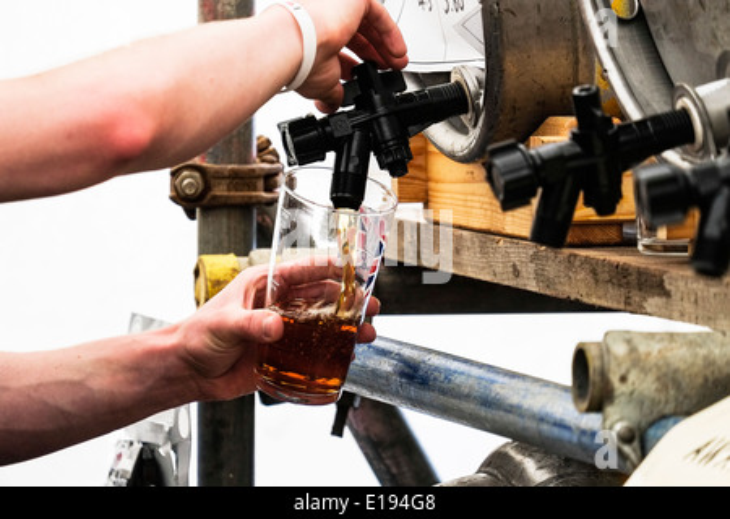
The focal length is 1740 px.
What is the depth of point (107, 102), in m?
1.192
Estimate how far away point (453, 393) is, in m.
1.378
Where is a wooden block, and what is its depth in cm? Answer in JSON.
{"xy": [414, 175], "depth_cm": 175.7}
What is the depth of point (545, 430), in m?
1.252
